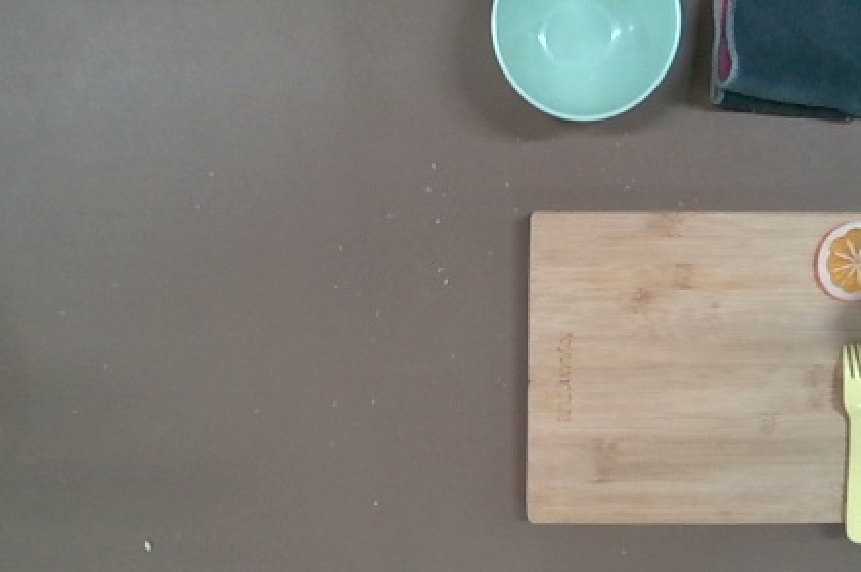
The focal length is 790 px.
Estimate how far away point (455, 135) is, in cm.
56.4
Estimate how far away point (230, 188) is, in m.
0.573
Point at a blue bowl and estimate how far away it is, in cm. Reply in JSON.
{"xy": [585, 7], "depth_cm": 52.9}
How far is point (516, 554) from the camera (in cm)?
62.9
